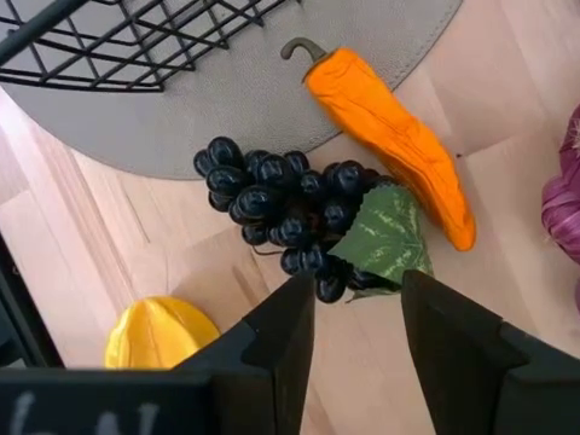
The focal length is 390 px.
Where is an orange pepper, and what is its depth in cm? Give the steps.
Pixel: (359, 103)
Edges: (298, 37), (474, 222)
Size in the image = sqrt((474 - 298)^2 + (222 - 37)^2) = 255 px
True size: about 13.4 cm
Distance from the camera = focal length * true size / size in the image = 390 * 13.4 / 255 = 20.5 cm
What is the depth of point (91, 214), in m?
0.277
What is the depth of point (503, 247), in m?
0.221
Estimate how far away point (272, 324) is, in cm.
7.0
